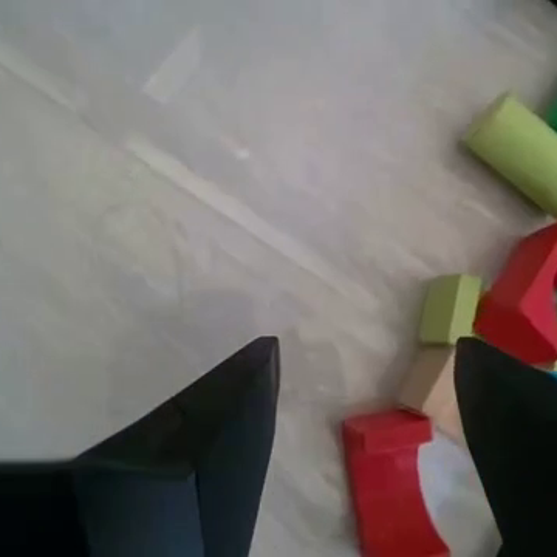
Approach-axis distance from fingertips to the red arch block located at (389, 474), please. 7.5 cm
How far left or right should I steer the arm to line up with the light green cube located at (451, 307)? right: 4.4 cm
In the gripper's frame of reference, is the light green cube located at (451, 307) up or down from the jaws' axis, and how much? down: 3.1 cm
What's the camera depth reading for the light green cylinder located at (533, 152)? 22.3 cm
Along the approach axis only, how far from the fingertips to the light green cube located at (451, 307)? 10.0 cm
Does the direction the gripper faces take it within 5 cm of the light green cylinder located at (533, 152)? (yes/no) no
